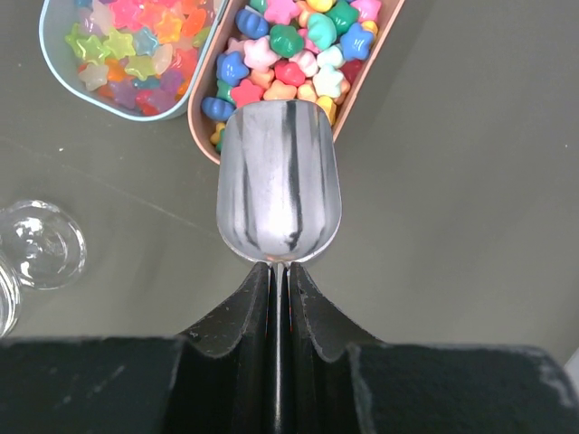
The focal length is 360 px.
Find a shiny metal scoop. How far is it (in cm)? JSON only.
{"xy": [278, 193], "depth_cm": 13.5}
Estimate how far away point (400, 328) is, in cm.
33.3
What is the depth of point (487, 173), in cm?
29.8
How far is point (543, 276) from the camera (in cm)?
32.4
